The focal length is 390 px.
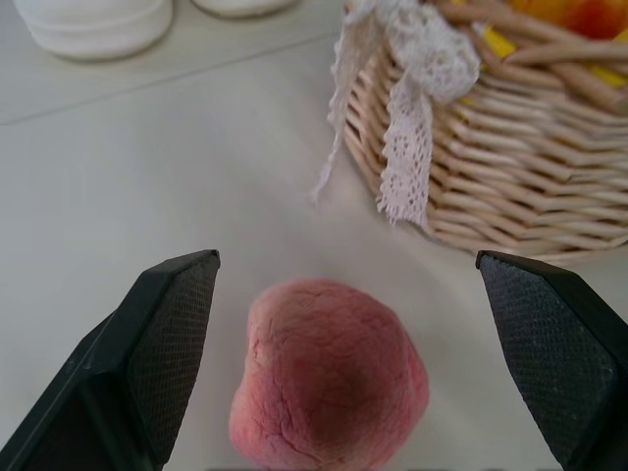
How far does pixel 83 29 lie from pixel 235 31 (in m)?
0.106

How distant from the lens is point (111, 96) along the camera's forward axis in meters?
0.259

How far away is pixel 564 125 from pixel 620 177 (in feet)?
0.111

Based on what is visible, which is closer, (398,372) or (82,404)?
(82,404)

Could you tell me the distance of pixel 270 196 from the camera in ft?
0.677

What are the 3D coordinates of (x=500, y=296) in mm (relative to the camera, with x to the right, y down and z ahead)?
(45, 15, 93)

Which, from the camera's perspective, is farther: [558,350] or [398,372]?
[398,372]

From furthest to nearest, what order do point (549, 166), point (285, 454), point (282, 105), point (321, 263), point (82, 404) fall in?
point (282, 105) > point (321, 263) > point (549, 166) > point (285, 454) > point (82, 404)

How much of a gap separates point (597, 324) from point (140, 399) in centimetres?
7.6

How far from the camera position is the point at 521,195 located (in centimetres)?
14.8

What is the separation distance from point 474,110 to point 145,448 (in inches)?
5.19

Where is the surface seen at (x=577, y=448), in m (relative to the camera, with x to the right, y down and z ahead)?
(0.044, 0.036, 0.064)

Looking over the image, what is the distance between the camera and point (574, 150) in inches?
4.99

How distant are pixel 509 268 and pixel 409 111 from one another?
83mm

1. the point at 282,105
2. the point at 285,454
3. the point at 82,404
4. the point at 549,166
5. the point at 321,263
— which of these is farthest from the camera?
the point at 282,105

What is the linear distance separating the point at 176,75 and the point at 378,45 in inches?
7.00

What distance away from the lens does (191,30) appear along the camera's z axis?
0.304 meters

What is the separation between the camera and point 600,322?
6.5cm

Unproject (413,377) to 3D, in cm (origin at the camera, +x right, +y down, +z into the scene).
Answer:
(3.0, 4.2, 11.5)

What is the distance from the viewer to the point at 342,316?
116mm

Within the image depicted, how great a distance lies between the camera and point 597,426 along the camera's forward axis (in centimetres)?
6.1

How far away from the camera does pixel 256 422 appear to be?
0.349 feet
